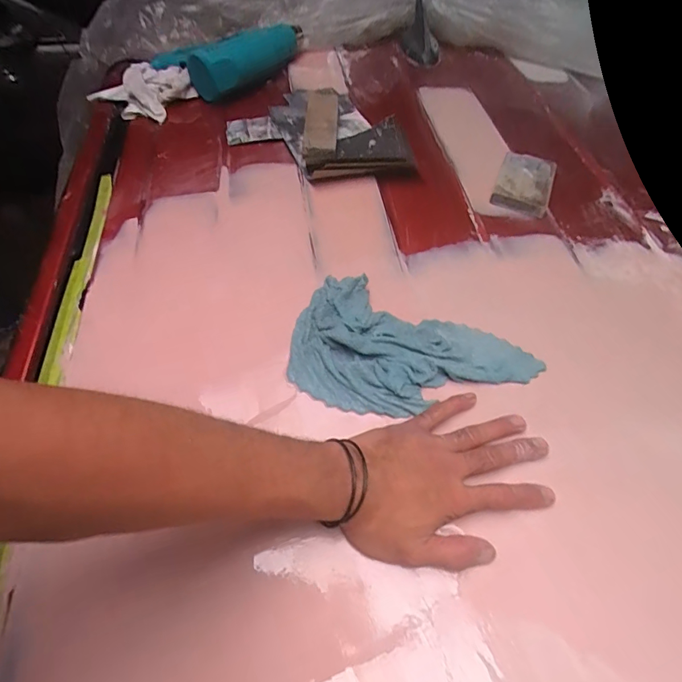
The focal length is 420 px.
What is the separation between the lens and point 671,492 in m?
0.395

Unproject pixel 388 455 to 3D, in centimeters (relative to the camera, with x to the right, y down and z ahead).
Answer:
(4.0, 9.5, 35.3)

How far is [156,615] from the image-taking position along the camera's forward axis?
1.134 ft

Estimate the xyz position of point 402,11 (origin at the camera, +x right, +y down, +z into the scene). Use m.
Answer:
(0.124, -0.662, 0.854)

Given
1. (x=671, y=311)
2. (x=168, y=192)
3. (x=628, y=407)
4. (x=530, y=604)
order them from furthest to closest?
(x=168, y=192) > (x=671, y=311) > (x=628, y=407) > (x=530, y=604)

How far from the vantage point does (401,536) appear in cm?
32.6

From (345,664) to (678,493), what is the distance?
335 mm

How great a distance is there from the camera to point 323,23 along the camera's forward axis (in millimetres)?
790

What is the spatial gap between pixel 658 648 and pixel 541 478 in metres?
0.140

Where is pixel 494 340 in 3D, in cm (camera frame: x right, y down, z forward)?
(16.4, 0.0, 45.5)

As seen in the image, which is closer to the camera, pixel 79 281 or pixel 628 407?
pixel 628 407

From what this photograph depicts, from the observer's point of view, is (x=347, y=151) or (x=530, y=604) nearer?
(x=530, y=604)

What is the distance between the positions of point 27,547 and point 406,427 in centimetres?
33.5

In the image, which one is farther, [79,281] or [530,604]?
[79,281]

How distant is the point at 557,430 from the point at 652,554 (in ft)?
0.401

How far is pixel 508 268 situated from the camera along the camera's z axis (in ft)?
1.686

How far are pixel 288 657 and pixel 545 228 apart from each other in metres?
0.543

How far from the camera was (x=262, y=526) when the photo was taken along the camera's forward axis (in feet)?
1.143

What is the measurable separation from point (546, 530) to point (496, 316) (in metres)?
0.223

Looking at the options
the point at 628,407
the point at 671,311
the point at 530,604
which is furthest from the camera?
the point at 671,311

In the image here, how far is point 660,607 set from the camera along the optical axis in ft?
1.120

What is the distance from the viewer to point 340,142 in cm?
63.8

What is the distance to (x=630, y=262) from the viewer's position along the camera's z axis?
532mm
